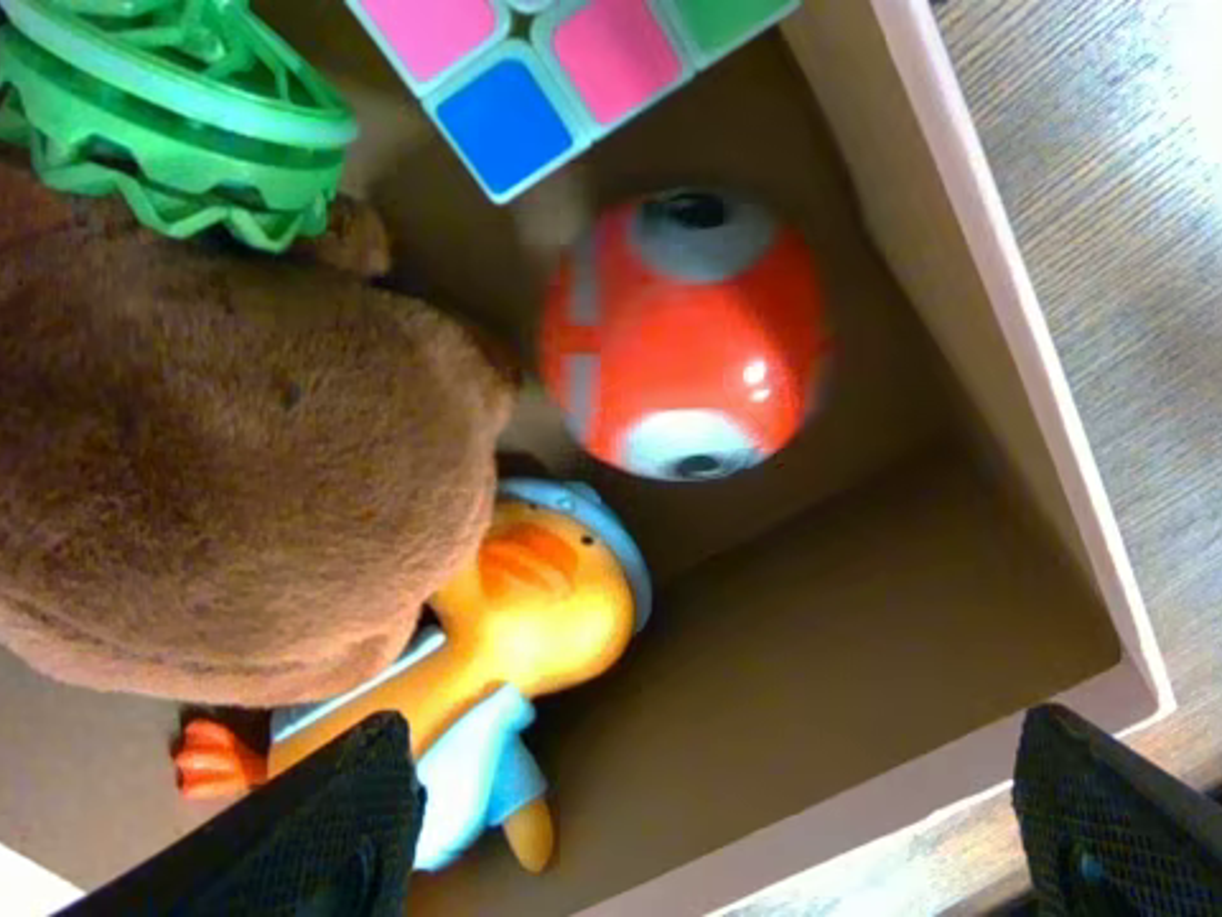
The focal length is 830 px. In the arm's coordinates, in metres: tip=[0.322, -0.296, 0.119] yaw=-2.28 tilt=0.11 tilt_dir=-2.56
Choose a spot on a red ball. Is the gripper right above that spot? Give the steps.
Red ball: at (686, 342)
Spot straight below the gripper: (682, 453)
Error right in the picture ≈ 0.001 m
Error up in the picture ≈ 0.022 m
Picture right, in the arm's axes = (cos(yaw), sin(yaw)) = (cos(-2.28), sin(-2.28)) = (-0.651, -0.759)
Picture up, in the arm's axes = (-sin(yaw), cos(yaw)) = (0.759, -0.651)
Move = error right × picture right + error up × picture up = 0.001 × (-0.651, -0.759) + 0.022 × (0.759, -0.651) = (0.016, -0.015) m
New position = tip + move = (0.322, -0.296) + (0.016, -0.015) = (0.338, -0.311) m
Distance to move = √(0.016² + (-0.015)²) = 0.022 m
Lined up (within 0.02 m)? 0.022 ≥ 0.02, so no
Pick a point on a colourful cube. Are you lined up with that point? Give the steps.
Colourful cube: at (533, 72)
Spot straight below the gripper: (682, 453)
Error right in the picture ≈ -0.021 m
Error up in the picture ≈ 0.068 m
Picture right, in the arm's axes = (cos(yaw), sin(yaw)) = (cos(-2.28), sin(-2.28)) = (-0.651, -0.759)
Picture up, in the arm's axes = (-sin(yaw), cos(yaw)) = (0.759, -0.651)
Move = error right × picture right + error up × picture up = -0.021 × (-0.651, -0.759) + 0.068 × (0.759, -0.651) = (0.065, -0.028) m
New position = tip + move = (0.322, -0.296) + (0.065, -0.028) = (0.387, -0.324) m
Distance to move = √(0.065² + (-0.028)²) = 0.071 m
Lined up (within 0.02 m)? 0.071 ≥ 0.02, so no
